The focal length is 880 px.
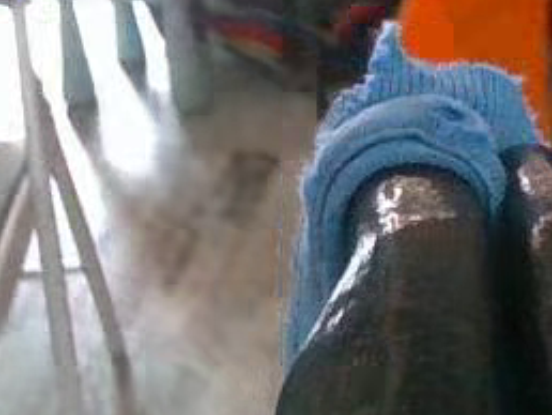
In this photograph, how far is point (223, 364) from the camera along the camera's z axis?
3.872 ft

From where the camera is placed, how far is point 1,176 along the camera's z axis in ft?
2.96

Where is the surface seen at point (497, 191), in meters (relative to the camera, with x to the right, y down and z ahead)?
(0.022, -0.002, 0.084)

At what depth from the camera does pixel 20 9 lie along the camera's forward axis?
878 millimetres

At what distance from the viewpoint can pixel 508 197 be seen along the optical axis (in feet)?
0.27

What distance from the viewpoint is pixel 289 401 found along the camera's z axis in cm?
6.7

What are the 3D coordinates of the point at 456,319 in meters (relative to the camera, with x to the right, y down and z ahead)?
(0.013, 0.008, 0.064)

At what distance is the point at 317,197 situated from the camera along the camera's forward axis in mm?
96

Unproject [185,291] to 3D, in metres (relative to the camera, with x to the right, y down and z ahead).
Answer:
(-0.126, 0.119, 1.309)

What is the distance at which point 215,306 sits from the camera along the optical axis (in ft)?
4.18

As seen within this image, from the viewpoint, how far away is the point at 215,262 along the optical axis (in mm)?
1356

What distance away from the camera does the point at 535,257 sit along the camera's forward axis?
0.229 feet
